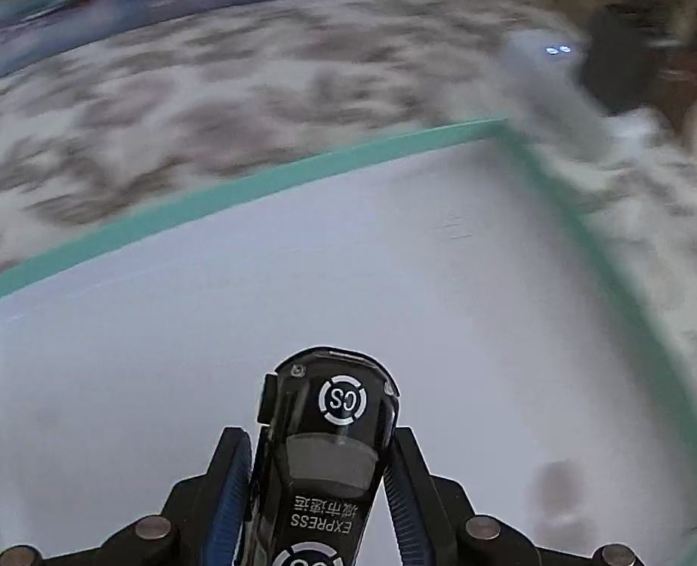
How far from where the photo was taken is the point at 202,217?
204 millimetres

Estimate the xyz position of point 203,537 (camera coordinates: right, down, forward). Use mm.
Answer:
(-26, 46, 72)

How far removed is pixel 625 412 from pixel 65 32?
48.5 centimetres

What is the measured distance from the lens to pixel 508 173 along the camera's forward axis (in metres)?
0.239

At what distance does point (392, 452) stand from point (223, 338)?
10.7 centimetres

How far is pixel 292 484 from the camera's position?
94 mm

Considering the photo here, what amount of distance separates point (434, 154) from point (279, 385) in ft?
0.543

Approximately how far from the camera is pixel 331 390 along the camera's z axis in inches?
4.19

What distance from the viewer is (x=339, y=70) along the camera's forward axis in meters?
0.294

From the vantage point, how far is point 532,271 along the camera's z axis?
0.709ft

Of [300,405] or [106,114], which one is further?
[106,114]

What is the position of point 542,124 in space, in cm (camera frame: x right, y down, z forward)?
(13.0, -10.7, 27.9)

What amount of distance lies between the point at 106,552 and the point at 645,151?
0.369m

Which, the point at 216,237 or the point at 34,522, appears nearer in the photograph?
the point at 34,522

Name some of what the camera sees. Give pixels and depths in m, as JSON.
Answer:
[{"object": "black toy car", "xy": [315, 481], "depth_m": 0.095}, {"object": "tray", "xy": [560, 199], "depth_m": 0.211}]

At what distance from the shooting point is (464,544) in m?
0.072

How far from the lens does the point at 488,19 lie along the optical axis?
1.163 ft

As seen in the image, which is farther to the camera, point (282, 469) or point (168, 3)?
point (168, 3)
